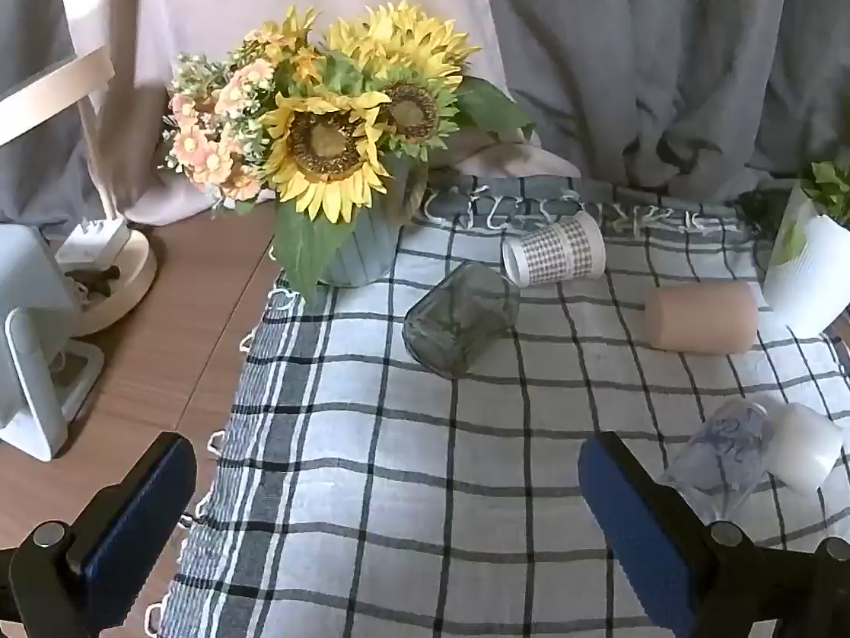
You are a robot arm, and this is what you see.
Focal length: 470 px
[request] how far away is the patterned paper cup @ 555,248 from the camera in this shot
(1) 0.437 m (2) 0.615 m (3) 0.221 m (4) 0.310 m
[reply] 1
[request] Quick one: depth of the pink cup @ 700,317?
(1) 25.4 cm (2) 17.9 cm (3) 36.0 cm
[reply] 3
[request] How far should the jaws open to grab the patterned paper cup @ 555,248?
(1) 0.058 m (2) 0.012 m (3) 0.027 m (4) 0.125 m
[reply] 1
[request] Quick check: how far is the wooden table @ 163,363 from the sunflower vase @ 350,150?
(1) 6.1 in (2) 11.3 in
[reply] 2
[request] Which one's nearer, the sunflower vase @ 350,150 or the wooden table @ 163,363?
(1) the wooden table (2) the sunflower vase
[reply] 2
